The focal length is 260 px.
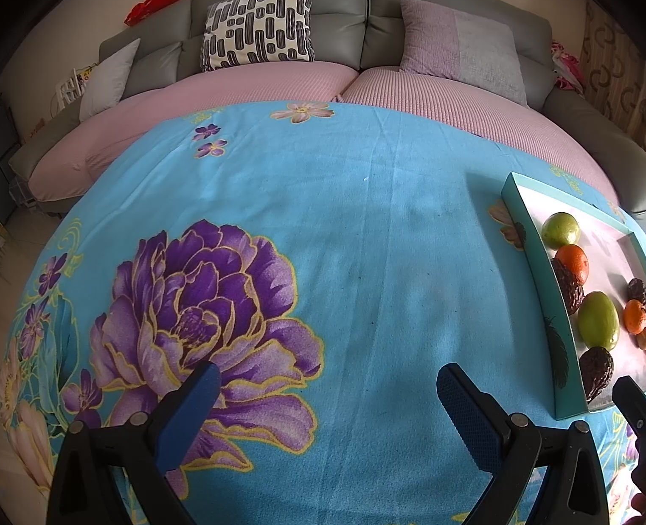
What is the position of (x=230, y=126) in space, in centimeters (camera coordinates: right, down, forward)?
(-12.6, -18.9, 30.7)

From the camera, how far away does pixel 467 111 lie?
0.382m

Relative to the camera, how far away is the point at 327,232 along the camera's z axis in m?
0.187

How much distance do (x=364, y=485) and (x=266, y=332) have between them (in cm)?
9.9

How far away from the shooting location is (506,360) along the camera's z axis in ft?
0.408

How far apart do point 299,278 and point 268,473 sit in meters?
0.115

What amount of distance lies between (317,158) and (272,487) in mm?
266

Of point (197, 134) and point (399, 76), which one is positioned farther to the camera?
point (399, 76)

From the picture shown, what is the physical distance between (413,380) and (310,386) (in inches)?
2.19

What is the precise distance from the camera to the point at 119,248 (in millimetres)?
179

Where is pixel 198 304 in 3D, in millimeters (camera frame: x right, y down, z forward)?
(-80, 25, 152)

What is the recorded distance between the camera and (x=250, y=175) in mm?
234

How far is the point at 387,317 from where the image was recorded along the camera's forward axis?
0.477 ft

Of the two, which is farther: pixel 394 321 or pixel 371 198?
pixel 371 198

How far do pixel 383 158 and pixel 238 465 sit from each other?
0.280 m

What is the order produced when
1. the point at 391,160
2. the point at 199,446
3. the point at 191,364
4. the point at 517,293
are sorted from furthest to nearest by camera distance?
the point at 391,160 > the point at 517,293 > the point at 191,364 > the point at 199,446

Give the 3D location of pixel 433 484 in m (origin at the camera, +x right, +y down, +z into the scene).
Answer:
(0.056, 0.109, 0.086)

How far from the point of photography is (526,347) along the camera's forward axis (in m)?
0.128

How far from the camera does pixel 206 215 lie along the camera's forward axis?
0.660 ft

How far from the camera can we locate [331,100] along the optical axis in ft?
1.519

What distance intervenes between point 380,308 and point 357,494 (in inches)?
4.13

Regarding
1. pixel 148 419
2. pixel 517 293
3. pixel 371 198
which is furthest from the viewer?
pixel 371 198

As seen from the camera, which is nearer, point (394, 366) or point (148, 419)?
point (148, 419)
